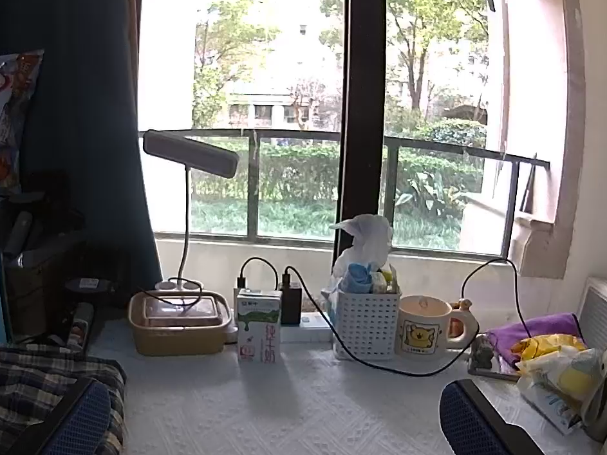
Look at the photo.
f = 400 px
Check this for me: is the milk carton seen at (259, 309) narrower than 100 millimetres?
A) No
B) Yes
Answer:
B) Yes
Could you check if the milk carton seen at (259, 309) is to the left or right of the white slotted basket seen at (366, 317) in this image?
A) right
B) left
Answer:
B) left
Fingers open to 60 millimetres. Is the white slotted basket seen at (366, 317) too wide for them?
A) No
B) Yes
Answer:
B) Yes
